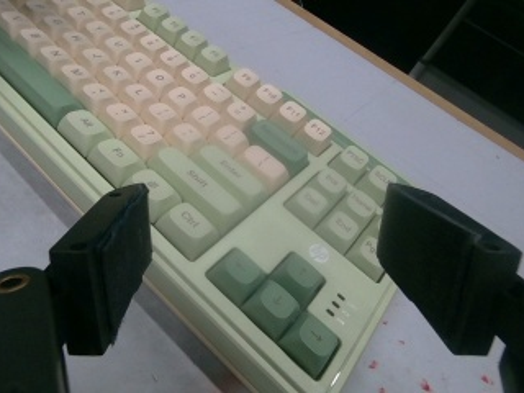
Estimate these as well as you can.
Hey, how wide's the Ctrl key seen at (182, 225), in centimeters? Round it. 2
Need the farther of the keyboard and the Ctrl key seen at (182, 225) from the camera. keyboard
The green spacebar — depth, in centimeters? Round it. 17
